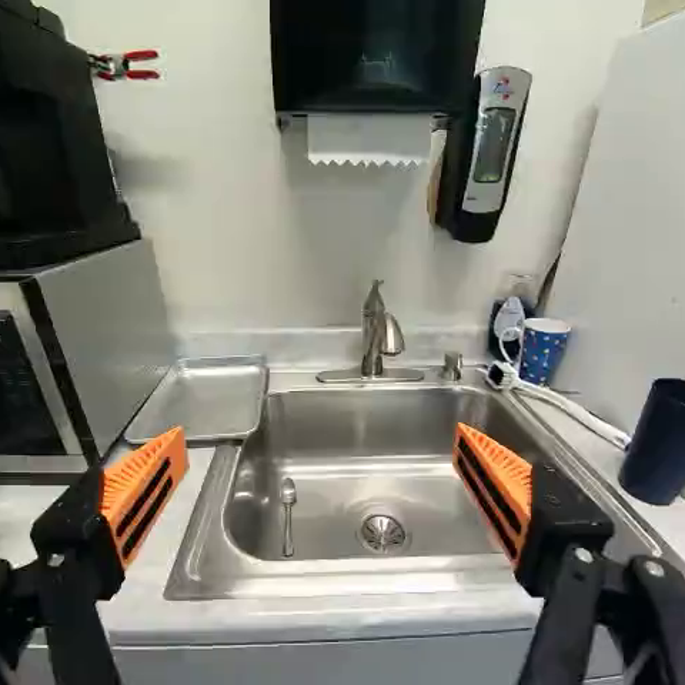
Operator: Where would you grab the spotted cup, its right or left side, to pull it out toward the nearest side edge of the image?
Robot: right
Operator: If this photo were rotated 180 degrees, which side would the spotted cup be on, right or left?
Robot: left
